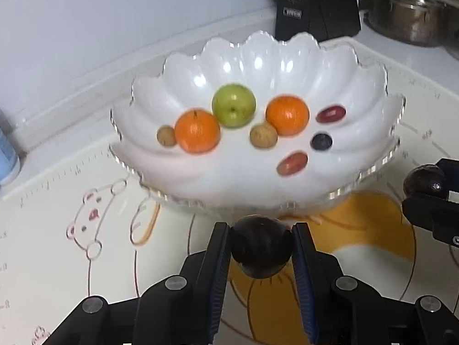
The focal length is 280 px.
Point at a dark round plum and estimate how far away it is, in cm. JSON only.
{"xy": [262, 247], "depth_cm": 10.7}
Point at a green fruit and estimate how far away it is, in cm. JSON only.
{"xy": [233, 105], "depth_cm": 28.8}
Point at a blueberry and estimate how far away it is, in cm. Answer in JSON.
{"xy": [321, 141], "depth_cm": 27.4}
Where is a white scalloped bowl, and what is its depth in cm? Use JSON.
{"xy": [154, 123], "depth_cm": 29.9}
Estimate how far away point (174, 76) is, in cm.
33.0
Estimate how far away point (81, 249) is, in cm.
22.3
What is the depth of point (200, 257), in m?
0.096
